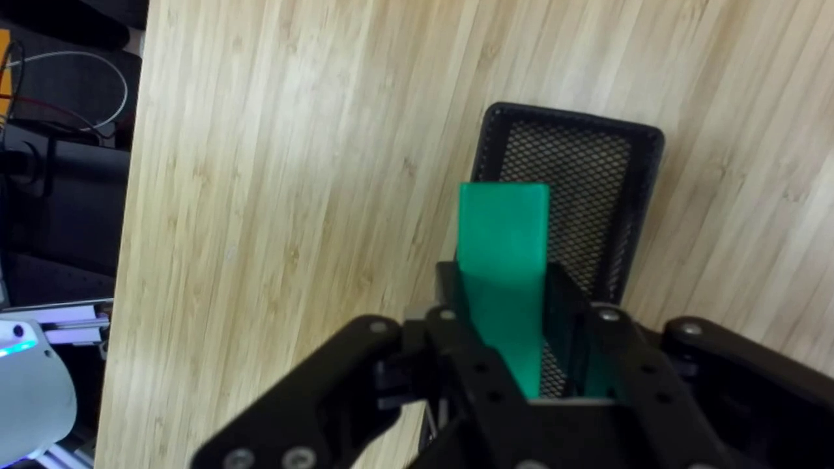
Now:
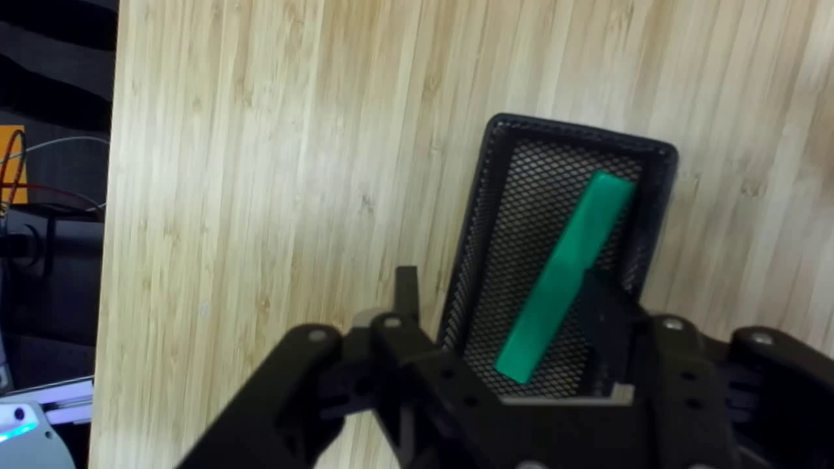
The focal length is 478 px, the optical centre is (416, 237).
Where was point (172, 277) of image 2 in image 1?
[200, 218]
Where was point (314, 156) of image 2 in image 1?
[358, 113]
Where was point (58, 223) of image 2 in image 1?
[59, 143]
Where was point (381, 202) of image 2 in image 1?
[423, 166]
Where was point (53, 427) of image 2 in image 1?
[53, 347]
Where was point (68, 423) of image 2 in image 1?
[67, 343]
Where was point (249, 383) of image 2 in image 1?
on the gripper
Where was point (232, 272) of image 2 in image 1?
[263, 220]
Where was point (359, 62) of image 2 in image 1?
[415, 21]
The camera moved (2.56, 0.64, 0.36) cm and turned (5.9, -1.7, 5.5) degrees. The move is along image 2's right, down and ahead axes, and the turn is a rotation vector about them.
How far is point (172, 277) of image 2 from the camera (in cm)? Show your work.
In image 1: (200, 218)
Lens distortion: small
Corrected for the turn = (200, 218) rotated by (-5.9, 1.7, -5.5) degrees = (218, 287)
Disparity in x = 218 - 172 = 46 px
Pixels from centre = 218 - 416 = -198 px
Depth = (focal length * move right - pixels from centre * move ahead) / disparity = (478 * 2.56 - (-198) * 0.36) / 46 = (1223.68 - (-71.28)) / 46 = 1294.96 / 46 = 28.2 cm
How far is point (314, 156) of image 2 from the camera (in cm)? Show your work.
In image 1: (358, 113)
Lens distortion: small
Corrected for the turn = (358, 113) rotated by (-5.9, 1.7, -5.5) degrees = (364, 170)
Disparity in x = 364 - 314 = 50 px
Pixels from centre = 364 - 416 = -52 px
Depth = (focal length * move right - pixels from centre * move ahead) / disparity = (478 * 2.56 - (-52) * 0.36) / 50 = (1223.68 - (-18.72)) / 50 = 1242.4 / 50 = 24.8 cm
